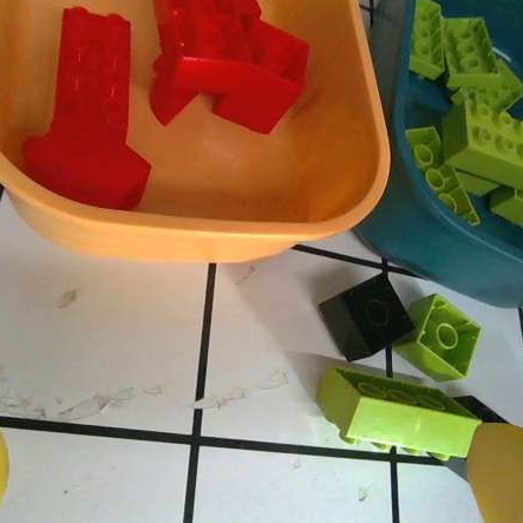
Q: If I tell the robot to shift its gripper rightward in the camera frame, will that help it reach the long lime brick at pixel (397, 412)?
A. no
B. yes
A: B. yes
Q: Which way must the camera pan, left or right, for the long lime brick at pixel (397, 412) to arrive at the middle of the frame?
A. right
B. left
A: A. right
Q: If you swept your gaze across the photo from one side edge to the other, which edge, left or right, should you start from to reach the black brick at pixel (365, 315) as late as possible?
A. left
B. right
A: A. left
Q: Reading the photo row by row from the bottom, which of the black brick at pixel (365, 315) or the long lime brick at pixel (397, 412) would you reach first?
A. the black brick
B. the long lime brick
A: B. the long lime brick
